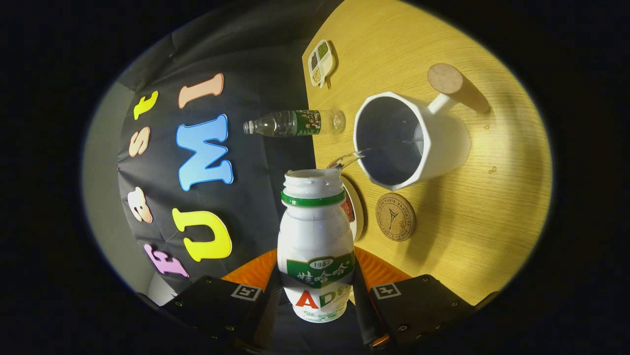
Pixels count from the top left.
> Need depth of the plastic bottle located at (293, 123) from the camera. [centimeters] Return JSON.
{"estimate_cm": 30.0}
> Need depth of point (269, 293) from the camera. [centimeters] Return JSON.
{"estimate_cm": 7.2}
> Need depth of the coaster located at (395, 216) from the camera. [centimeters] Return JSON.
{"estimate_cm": 24.1}
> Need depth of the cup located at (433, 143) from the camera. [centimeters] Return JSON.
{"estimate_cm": 7.5}
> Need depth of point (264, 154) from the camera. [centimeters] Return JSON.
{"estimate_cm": 63.5}
